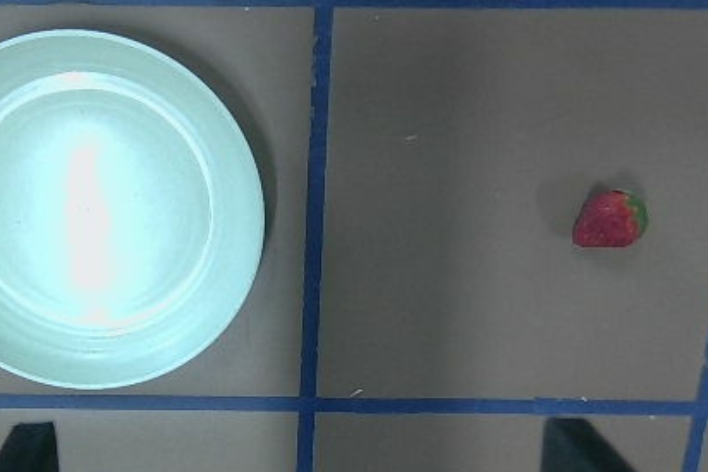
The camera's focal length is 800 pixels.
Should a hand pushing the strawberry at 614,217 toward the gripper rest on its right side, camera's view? yes
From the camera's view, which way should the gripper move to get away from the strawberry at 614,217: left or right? left
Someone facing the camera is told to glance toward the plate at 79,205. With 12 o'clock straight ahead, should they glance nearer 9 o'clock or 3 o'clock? 3 o'clock
